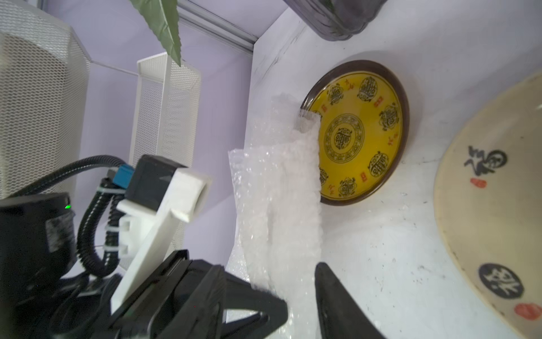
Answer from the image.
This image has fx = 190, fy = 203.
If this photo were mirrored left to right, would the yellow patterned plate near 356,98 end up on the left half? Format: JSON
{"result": "yes"}
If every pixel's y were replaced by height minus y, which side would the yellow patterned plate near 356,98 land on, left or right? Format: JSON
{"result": "right"}
